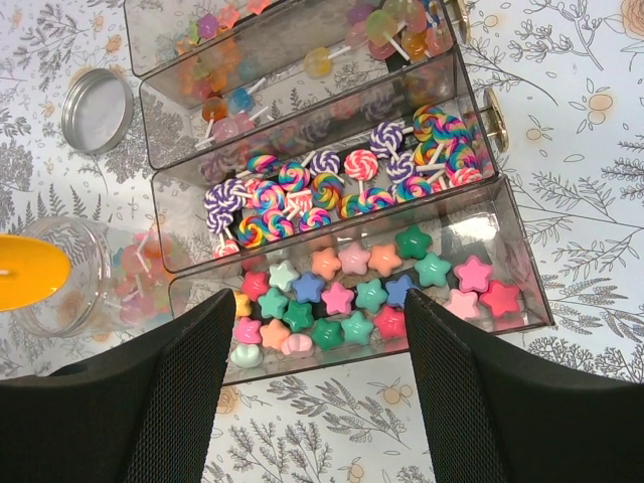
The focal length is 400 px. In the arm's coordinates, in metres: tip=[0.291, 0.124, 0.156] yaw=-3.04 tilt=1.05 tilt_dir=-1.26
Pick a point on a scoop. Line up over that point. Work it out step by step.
Scoop: pixel (34, 267)
Spot straight below the gripper: (386, 298)
Gap right in the image ≈ -0.216 m
Gap up in the image ≈ 0.020 m
Image right, in the arm's axes = (cos(yaw), sin(yaw)) = (cos(-3.04), sin(-3.04)) = (-0.995, -0.101)
Image up, in the arm's axes = (-sin(yaw), cos(yaw)) = (0.101, -0.995)
Move = gap right × image right + gap up × image up = -0.216 × (-0.995, -0.101) + 0.020 × (0.101, -0.995) = (0.217, 0.002) m
New position = tip + move = (0.291, 0.124) + (0.217, 0.002) = (0.508, 0.126) m
Length of the move = √(0.217² + 0.002²) = 0.217 m
Already lined up (within 0.02 m)? 0.217 ≥ 0.02, so no
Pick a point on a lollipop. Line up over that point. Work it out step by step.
Lollipop: pixel (360, 163)
Spot straight below the gripper: (386, 298)
Gap right in the image ≈ -0.019 m
Gap up in the image ≈ 0.100 m
Image right, in the arm's axes = (cos(yaw), sin(yaw)) = (cos(-3.04), sin(-3.04)) = (-0.995, -0.101)
Image up, in the arm's axes = (-sin(yaw), cos(yaw)) = (0.101, -0.995)
Move = gap right × image right + gap up × image up = -0.019 × (-0.995, -0.101) + 0.100 × (0.101, -0.995) = (0.029, -0.098) m
New position = tip + move = (0.291, 0.124) + (0.029, -0.098) = (0.320, 0.026) m
Length of the move = √(0.029² + (-0.098)²) = 0.102 m
Already lined up (within 0.02 m)? 0.102 ≥ 0.02, so no
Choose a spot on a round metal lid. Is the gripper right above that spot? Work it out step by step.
Round metal lid: pixel (99, 103)
Spot straight below the gripper: (386, 298)
Gap right in the image ≈ -0.296 m
Gap up in the image ≈ 0.201 m
Image right, in the arm's axes = (cos(yaw), sin(yaw)) = (cos(-3.04), sin(-3.04)) = (-0.995, -0.101)
Image up, in the arm's axes = (-sin(yaw), cos(yaw)) = (0.101, -0.995)
Move = gap right × image right + gap up × image up = -0.296 × (-0.995, -0.101) + 0.201 × (0.101, -0.995) = (0.315, -0.170) m
New position = tip + move = (0.291, 0.124) + (0.315, -0.170) = (0.606, -0.046) m
Length of the move = √(0.315² + (-0.170)²) = 0.358 m
Lined up (within 0.02 m)? 0.358 ≥ 0.02, so no
